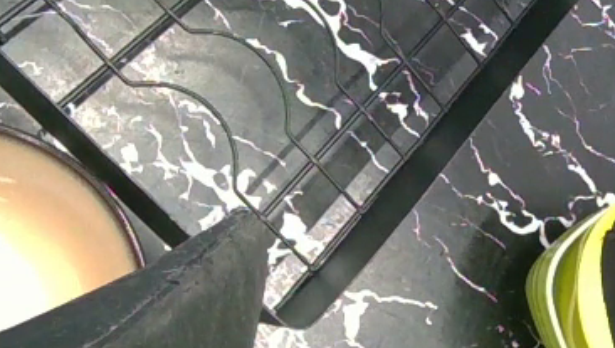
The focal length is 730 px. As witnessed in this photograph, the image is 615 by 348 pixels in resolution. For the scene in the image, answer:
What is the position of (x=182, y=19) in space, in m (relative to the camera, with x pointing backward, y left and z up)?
(-0.349, 0.056, 0.072)

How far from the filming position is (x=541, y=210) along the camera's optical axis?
0.41 m

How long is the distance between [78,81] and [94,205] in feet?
0.35

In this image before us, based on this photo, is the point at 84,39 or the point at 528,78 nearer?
the point at 84,39

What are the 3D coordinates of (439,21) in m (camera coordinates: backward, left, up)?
(-0.400, -0.075, 0.086)

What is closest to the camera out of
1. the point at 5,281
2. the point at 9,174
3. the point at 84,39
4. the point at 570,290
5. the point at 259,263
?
the point at 259,263

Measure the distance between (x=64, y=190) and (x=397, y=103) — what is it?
0.19 metres

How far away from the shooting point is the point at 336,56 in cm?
37.3

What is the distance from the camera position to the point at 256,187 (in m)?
0.35

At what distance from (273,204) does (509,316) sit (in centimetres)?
15.1

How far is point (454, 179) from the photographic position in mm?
394

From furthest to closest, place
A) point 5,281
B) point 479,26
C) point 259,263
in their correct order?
point 479,26 → point 5,281 → point 259,263

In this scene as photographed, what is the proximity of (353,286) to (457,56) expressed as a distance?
0.14m

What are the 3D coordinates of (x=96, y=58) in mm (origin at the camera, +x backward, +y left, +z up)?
(-334, 89, 51)

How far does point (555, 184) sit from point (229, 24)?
0.687 ft

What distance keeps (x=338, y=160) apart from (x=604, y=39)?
0.21 metres

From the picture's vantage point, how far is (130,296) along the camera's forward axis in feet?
0.34

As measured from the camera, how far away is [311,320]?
357 millimetres

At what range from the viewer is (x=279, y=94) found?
362mm

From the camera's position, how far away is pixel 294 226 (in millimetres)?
358

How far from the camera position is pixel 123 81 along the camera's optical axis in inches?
13.23

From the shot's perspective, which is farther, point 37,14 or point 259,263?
point 37,14

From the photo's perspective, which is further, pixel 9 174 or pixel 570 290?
pixel 570 290
